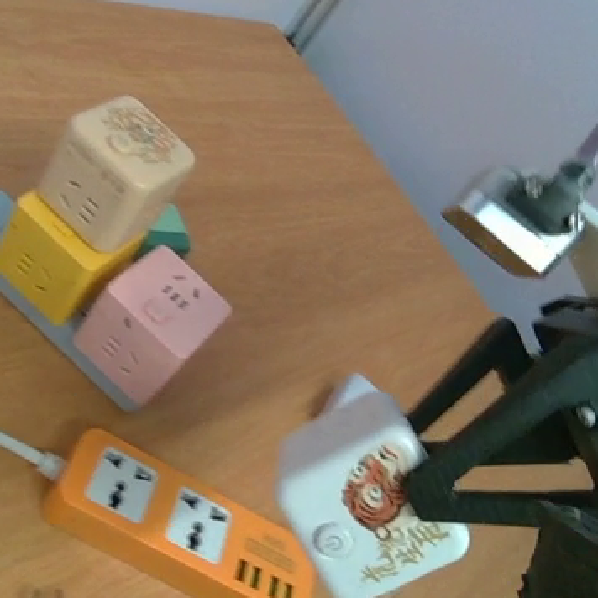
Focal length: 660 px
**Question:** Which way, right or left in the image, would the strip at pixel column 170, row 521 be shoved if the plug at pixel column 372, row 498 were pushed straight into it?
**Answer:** Left.

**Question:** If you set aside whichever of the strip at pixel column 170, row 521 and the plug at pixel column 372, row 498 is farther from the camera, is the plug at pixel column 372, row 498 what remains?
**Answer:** Yes.

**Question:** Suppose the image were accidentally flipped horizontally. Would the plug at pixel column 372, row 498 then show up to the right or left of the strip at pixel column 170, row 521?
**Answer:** Left.

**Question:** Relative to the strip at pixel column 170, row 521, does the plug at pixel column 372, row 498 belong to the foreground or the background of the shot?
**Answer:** The foreground.

